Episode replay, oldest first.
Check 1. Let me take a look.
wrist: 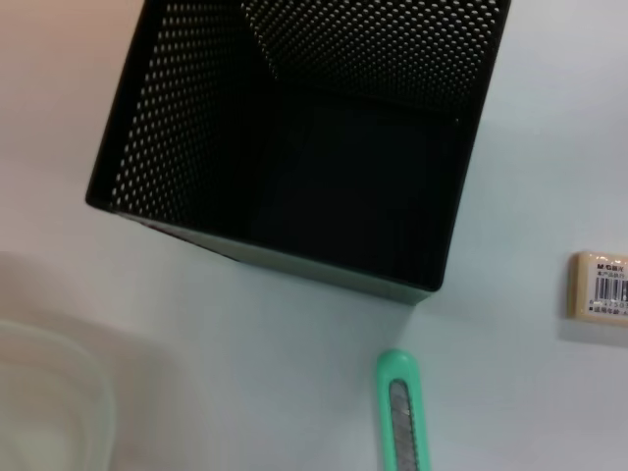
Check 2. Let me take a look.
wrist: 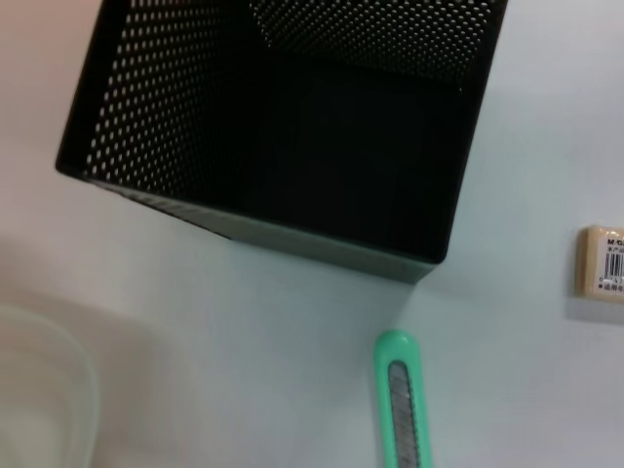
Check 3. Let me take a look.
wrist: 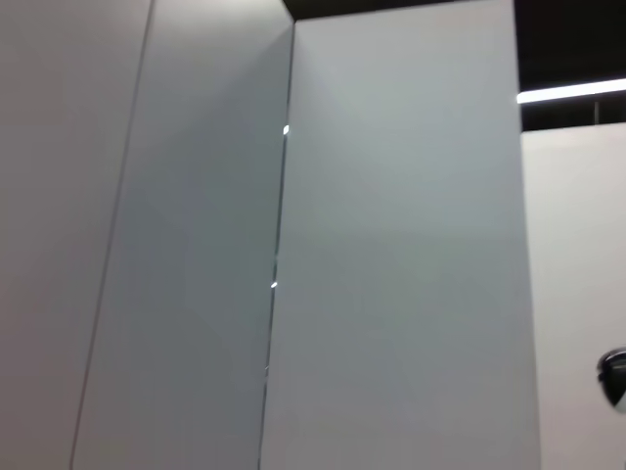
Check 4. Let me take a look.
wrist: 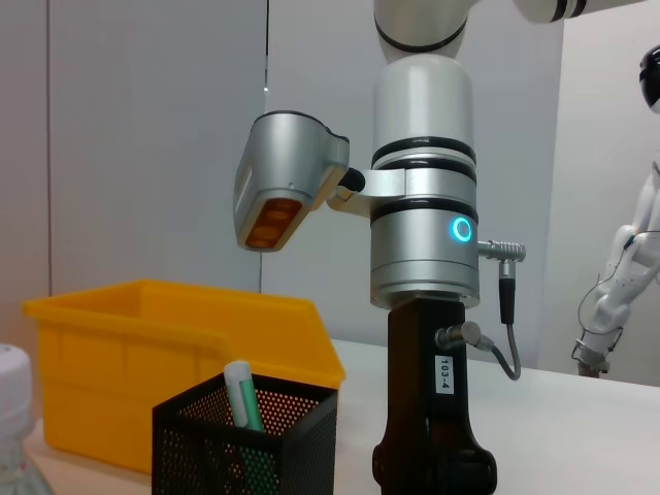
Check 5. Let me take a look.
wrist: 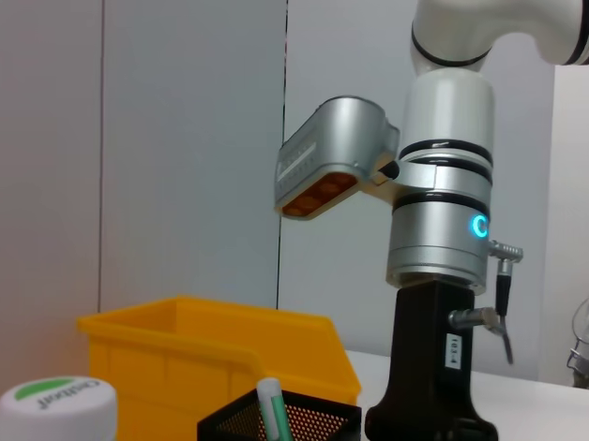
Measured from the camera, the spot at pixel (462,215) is fourteen inches away.
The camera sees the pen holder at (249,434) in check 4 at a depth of eleven inches.
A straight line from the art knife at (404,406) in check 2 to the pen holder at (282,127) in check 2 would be four inches long.
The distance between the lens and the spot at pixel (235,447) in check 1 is nine inches.
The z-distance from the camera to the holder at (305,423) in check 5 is fourteen inches.
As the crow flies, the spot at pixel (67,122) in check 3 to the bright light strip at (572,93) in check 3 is one hundred sixty-four inches.
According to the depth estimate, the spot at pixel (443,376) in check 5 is fourteen inches from the camera.
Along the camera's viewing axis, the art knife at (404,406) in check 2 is eight inches out.
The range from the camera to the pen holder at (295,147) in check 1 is nine inches.
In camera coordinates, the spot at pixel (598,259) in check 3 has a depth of one hundred four inches.
